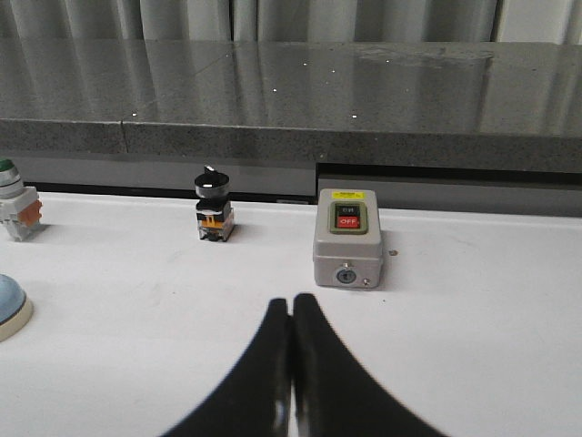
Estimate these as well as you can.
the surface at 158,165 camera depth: 549 millimetres
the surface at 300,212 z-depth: 527 millimetres
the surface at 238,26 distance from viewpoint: 1033 millimetres
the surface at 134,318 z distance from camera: 372 millimetres
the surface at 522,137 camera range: 459 millimetres
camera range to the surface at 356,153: 492 millimetres
